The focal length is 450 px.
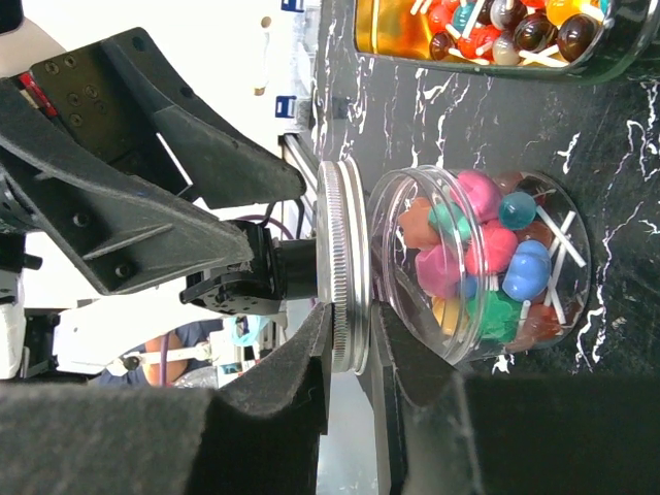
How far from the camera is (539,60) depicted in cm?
16.6

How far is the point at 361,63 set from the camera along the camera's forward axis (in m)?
0.376

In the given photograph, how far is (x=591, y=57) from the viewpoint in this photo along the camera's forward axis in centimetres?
9.6

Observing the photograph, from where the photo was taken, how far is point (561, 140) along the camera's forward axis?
173mm

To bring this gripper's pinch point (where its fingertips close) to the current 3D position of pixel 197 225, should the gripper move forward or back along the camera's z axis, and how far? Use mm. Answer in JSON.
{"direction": "forward", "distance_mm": 41}

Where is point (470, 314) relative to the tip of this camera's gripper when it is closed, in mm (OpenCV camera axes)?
(46, 5, 19)

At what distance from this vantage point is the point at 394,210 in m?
0.193

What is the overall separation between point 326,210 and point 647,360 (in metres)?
0.120

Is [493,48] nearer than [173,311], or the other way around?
[493,48]

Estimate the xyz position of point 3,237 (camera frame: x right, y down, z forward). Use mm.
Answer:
(-213, -6, 304)

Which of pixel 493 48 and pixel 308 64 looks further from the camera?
pixel 308 64

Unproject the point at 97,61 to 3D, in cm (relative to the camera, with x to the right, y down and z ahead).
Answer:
(-11.1, -8.9, 22.1)

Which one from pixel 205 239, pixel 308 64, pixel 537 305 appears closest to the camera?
pixel 537 305

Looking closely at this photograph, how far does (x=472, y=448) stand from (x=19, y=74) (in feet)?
0.783

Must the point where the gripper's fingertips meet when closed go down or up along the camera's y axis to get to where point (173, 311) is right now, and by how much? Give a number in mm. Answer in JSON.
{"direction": "down", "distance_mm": 41}

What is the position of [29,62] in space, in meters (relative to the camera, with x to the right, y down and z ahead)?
(-0.136, -0.084, 0.211)

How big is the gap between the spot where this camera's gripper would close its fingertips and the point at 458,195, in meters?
0.063

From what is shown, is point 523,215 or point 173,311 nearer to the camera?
point 523,215

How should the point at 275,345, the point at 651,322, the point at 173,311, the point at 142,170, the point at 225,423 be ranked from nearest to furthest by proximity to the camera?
the point at 225,423, the point at 651,322, the point at 142,170, the point at 173,311, the point at 275,345

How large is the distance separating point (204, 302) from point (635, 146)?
0.359 metres

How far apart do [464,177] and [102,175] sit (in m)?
0.147

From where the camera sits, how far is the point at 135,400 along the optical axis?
0.111 ft

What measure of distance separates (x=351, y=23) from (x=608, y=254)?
322 millimetres

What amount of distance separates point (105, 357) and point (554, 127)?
18.75 inches

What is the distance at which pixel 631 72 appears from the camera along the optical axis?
102mm

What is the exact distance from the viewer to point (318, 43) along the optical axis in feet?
1.632

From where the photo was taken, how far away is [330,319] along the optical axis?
0.411 ft
